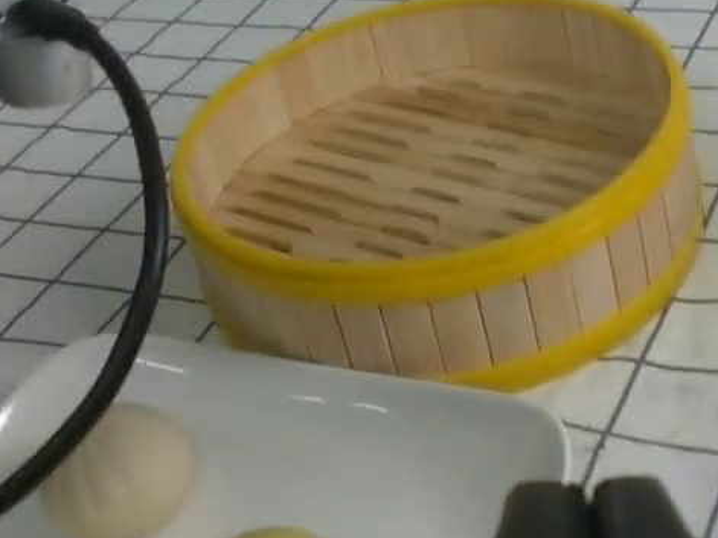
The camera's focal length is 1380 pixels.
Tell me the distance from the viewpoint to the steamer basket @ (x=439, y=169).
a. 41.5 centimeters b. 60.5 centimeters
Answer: b
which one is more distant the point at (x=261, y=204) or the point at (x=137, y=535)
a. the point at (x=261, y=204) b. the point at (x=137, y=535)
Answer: a
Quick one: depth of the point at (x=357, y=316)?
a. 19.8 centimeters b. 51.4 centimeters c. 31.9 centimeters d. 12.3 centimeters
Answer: b
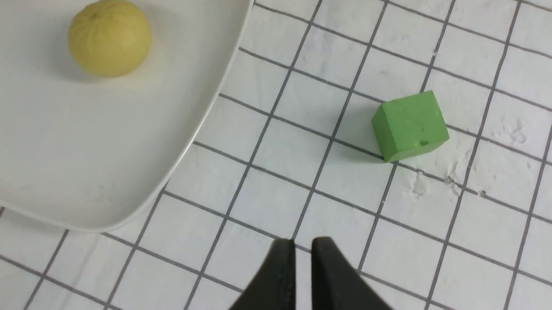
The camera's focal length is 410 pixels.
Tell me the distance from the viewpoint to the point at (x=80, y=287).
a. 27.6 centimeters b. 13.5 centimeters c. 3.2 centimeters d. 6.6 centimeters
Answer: a
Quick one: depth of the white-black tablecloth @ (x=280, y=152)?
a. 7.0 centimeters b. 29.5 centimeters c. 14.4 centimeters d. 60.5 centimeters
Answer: b
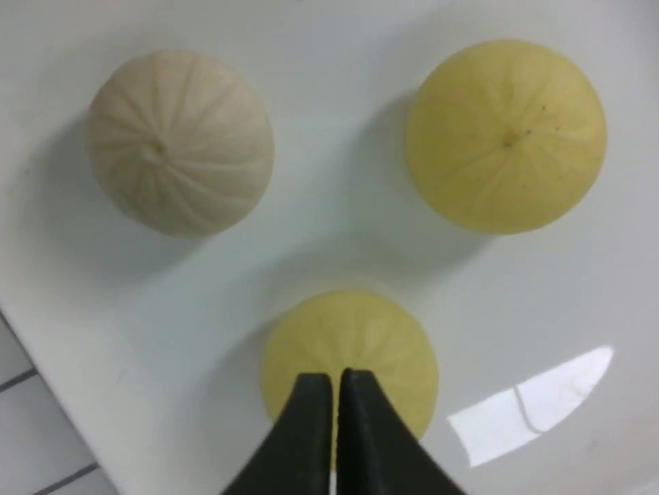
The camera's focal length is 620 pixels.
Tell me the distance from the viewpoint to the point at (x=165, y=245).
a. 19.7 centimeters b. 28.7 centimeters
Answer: a
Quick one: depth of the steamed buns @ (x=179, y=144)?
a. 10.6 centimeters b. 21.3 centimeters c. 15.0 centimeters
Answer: c
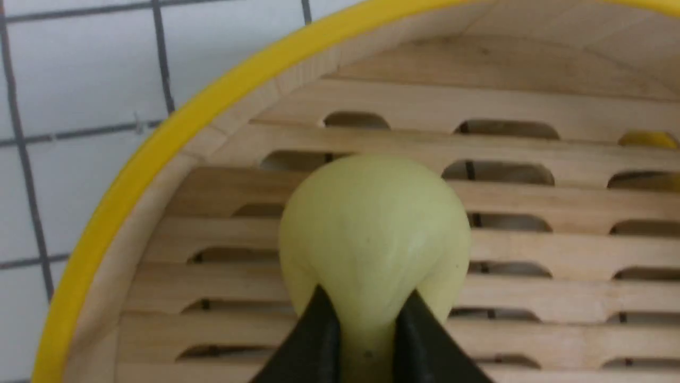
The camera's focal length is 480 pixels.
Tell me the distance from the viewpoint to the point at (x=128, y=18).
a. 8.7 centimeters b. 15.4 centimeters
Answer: b
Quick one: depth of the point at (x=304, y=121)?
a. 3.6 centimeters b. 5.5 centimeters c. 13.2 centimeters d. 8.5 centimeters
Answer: c
